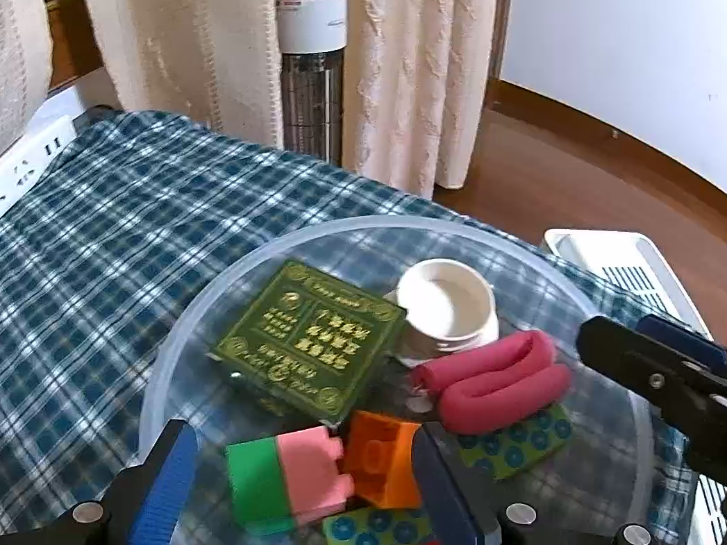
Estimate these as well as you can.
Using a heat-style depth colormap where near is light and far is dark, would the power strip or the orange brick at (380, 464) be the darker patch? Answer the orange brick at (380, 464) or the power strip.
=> The power strip
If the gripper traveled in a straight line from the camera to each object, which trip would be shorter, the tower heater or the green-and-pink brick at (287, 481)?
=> The green-and-pink brick
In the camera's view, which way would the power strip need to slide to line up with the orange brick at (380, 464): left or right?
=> Right
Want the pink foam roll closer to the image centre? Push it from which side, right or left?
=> Right
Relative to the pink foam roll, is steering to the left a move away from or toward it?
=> Away from
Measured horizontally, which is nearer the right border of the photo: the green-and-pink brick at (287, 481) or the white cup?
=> The white cup
